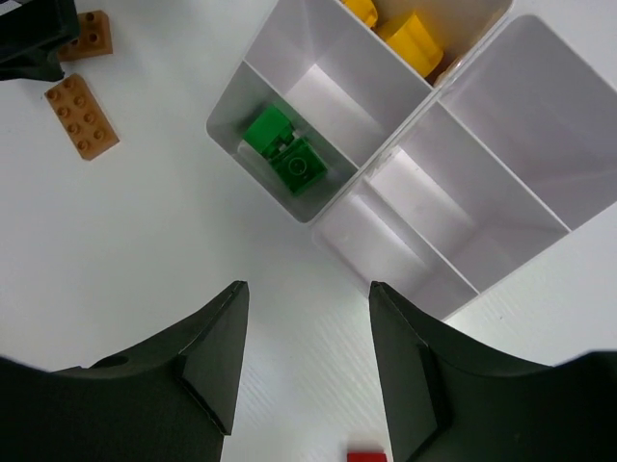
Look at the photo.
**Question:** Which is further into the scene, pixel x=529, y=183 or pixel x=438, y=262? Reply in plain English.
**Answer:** The farther one is pixel x=529, y=183.

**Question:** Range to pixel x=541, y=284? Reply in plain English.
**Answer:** 295 millimetres from the camera.

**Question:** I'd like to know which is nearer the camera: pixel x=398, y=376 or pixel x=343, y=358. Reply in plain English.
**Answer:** Pixel x=398, y=376 is nearer the lens.

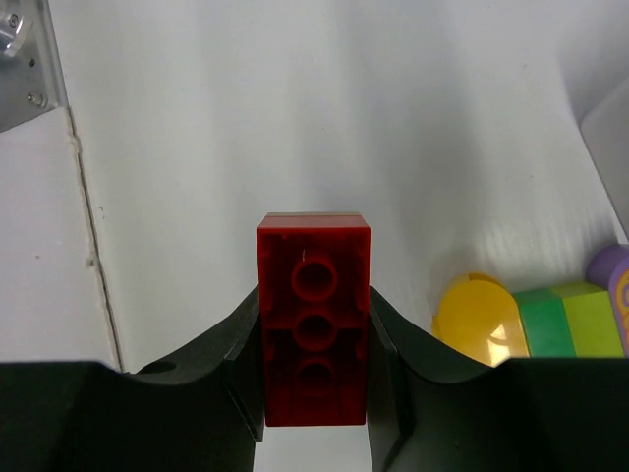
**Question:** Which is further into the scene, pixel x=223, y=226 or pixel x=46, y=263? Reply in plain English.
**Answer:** The farther one is pixel x=46, y=263.

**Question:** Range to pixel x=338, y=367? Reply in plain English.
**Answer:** 113 millimetres from the camera.

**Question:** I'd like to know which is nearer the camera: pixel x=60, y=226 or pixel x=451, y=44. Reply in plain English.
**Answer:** Pixel x=451, y=44 is nearer the lens.

